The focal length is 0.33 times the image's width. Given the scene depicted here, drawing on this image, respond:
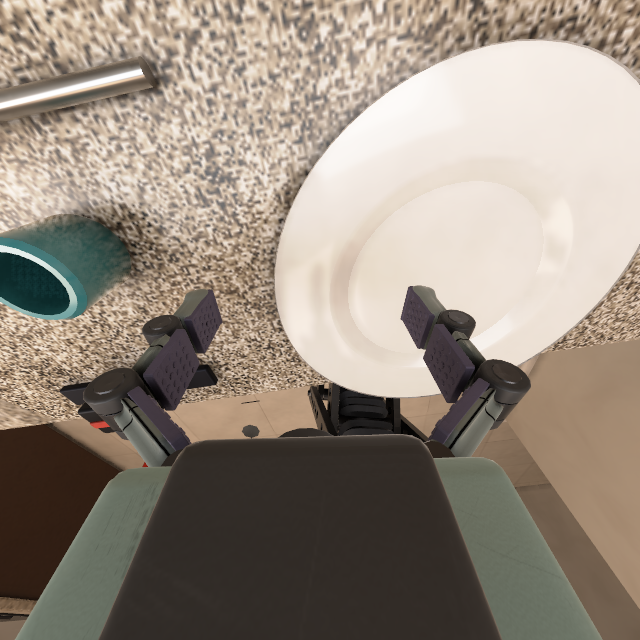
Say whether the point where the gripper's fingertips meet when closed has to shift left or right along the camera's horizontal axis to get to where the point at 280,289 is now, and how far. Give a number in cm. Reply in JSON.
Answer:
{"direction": "left", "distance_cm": 2.8}

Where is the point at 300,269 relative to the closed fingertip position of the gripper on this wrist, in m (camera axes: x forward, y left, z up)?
(0.054, 0.011, 0.031)

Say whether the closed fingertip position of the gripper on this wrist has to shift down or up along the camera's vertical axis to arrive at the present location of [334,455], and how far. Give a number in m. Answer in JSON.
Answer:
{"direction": "down", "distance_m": 0.025}

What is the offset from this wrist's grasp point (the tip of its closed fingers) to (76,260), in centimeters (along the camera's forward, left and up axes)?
(1.4, 15.0, 2.8)

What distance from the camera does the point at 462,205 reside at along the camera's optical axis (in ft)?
0.595

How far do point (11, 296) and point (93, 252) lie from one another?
0.184 feet

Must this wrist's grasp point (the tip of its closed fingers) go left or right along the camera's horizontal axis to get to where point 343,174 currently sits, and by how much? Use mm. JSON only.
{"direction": "right", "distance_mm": 20}

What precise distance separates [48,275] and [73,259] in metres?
0.057

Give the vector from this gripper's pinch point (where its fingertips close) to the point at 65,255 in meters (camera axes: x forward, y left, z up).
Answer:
(0.009, 0.152, 0.030)

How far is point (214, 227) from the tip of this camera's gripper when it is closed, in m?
0.110

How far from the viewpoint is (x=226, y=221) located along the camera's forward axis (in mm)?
185

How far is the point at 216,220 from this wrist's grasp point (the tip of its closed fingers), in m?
0.109

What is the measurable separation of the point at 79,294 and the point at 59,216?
0.062 metres

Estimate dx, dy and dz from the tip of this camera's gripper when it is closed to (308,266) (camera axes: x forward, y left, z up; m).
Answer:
(0.053, 0.004, 0.033)

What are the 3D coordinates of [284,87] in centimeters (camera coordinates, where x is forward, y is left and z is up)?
(14.2, 2.1, 13.7)

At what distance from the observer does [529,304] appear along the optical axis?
233mm

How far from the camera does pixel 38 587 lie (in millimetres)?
1641

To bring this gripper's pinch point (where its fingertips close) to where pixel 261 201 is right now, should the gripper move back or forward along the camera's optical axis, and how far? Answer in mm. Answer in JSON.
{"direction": "forward", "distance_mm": 38}

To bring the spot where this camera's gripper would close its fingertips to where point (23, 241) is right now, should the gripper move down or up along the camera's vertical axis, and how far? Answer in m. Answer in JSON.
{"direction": "up", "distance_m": 0.035}

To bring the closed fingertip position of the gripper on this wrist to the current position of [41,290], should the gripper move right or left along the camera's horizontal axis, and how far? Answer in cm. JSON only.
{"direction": "left", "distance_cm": 19.5}
